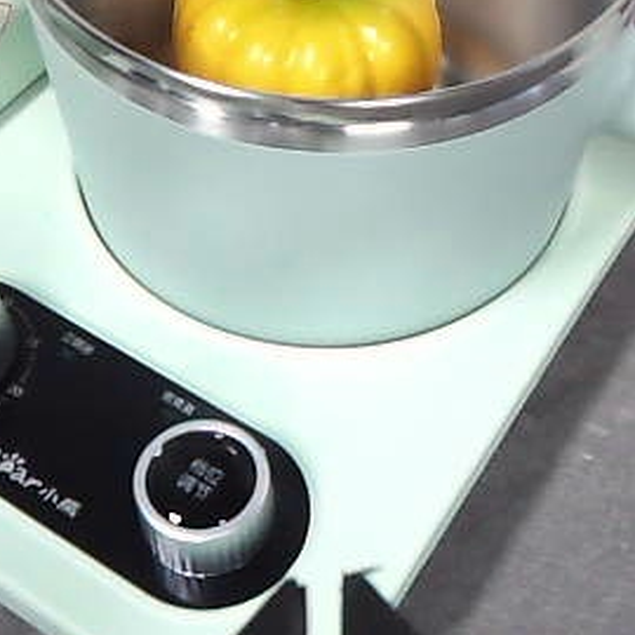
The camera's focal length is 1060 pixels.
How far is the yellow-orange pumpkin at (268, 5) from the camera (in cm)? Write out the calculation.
Actual size ~ 7.4 cm
Edge pixels: (175, 5), (436, 5)
Apparent size = 436 - 175 = 261 px
Distance = focal length * actual size / apparent size = 1060 * 7.4 / 261 = 30.1 cm
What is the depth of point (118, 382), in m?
0.285
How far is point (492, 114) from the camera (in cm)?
23.0
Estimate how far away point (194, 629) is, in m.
0.250
